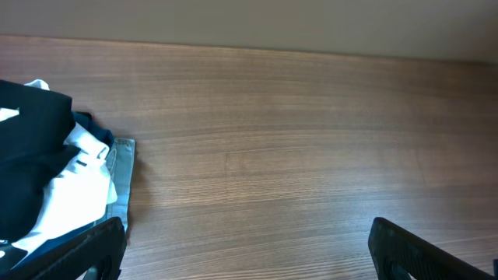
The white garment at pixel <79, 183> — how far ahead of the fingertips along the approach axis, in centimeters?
20.8 cm
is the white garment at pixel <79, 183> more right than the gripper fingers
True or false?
false
